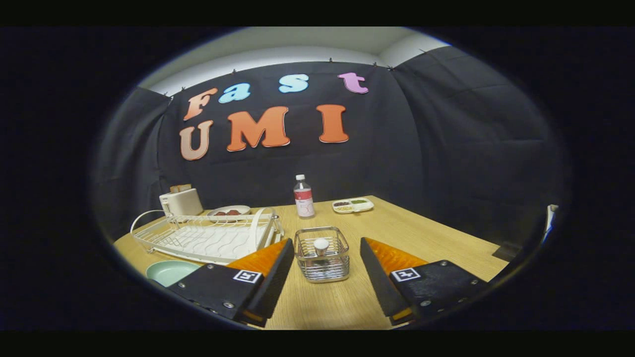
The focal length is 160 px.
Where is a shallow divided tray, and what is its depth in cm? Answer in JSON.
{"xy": [352, 204], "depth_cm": 62.7}
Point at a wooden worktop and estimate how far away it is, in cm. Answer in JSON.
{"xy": [437, 232], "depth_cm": 31.2}
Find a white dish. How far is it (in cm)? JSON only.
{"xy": [228, 211], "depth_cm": 62.1}
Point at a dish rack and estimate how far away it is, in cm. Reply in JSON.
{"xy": [208, 237], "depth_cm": 36.2}
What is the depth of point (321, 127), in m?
0.769
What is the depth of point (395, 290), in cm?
6.1
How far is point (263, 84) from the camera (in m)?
0.725
